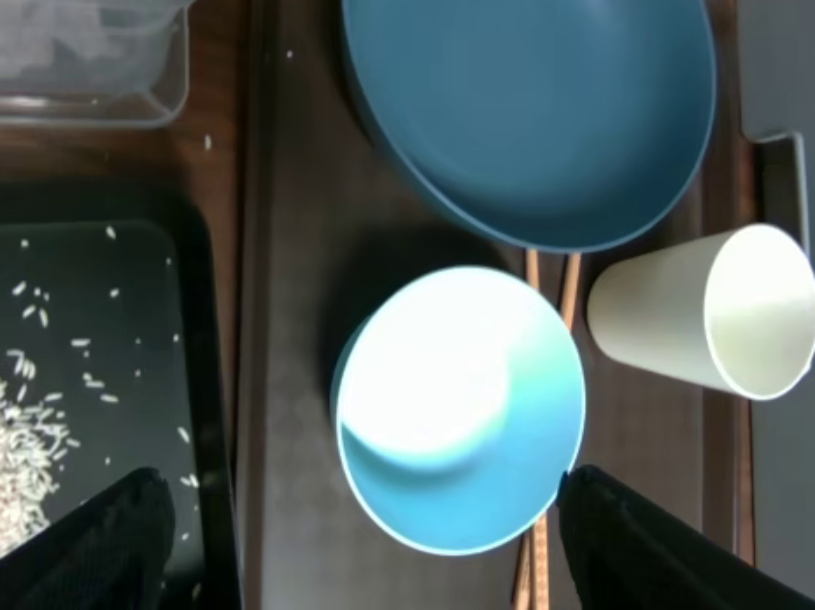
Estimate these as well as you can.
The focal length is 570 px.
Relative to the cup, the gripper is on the left.
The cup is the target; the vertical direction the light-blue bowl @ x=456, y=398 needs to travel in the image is up.
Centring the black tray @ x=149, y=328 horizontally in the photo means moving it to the right.
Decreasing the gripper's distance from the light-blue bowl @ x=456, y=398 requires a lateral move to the right.
